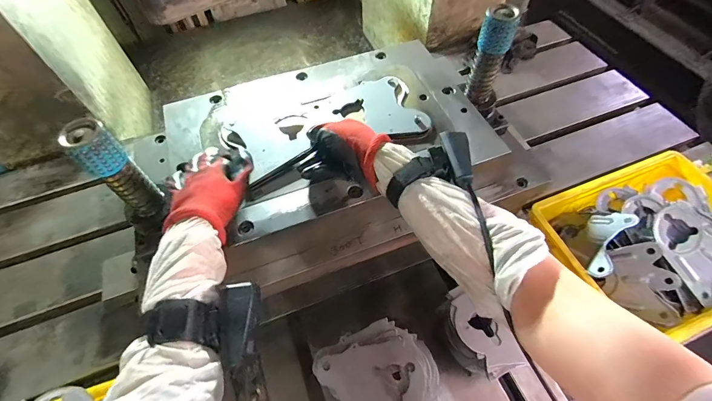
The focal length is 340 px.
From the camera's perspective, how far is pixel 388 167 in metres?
0.381

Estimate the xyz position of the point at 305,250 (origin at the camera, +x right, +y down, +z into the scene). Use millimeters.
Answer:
(-75, 74, 501)

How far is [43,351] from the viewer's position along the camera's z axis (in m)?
0.612

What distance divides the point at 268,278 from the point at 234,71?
1.244m

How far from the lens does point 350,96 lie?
0.556 m

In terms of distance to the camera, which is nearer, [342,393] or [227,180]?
[227,180]

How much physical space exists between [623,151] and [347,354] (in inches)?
35.19

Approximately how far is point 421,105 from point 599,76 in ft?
2.456

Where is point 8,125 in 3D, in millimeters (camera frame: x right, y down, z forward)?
(-789, -171, 769)

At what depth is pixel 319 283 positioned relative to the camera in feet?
2.118

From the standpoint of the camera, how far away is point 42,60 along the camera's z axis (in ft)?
2.296

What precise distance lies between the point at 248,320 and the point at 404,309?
398 millimetres

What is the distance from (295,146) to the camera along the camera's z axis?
1.611ft

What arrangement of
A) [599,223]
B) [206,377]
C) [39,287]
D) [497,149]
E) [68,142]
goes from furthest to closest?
[39,287], [599,223], [497,149], [68,142], [206,377]

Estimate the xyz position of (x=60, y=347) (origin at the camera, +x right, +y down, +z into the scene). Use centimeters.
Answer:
(-53.3, 26.6, 61.2)

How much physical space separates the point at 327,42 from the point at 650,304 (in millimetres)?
1489

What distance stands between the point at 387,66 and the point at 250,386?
0.606 metres

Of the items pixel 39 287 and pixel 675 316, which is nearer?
pixel 675 316

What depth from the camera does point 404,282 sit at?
2.100 ft

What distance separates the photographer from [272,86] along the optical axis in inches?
22.91

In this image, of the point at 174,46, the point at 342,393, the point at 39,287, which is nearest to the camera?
the point at 342,393

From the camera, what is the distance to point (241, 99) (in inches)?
21.97

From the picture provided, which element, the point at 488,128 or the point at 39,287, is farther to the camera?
the point at 39,287
